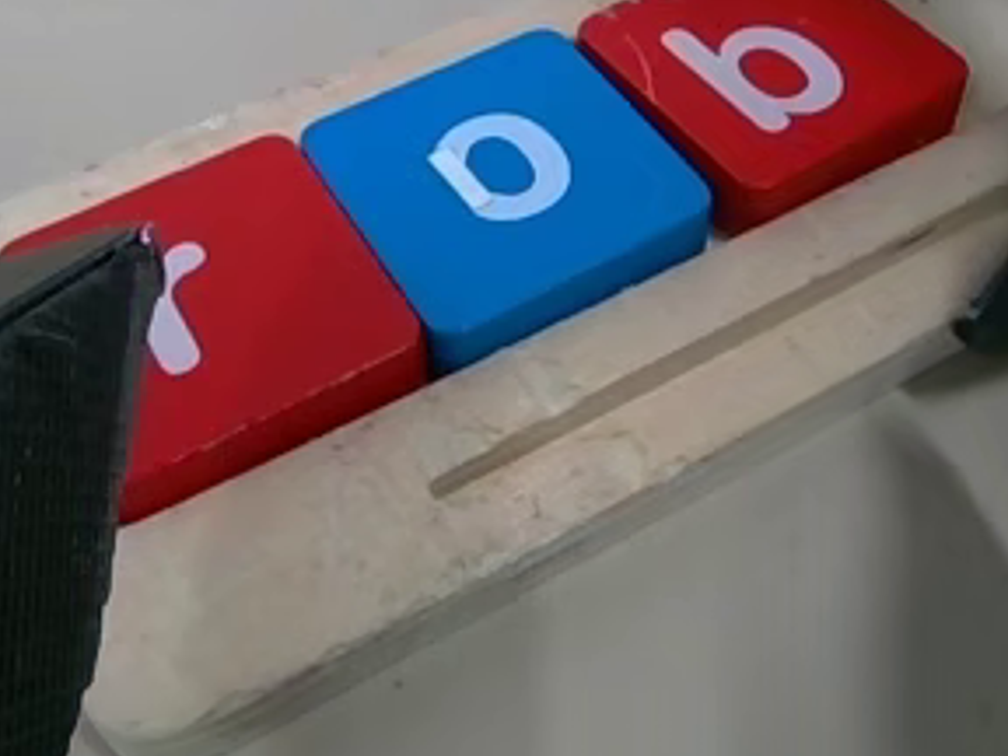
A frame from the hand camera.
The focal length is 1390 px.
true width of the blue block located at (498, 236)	0.031 m.
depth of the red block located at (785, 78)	0.150 m.
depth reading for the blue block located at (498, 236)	0.136 m.
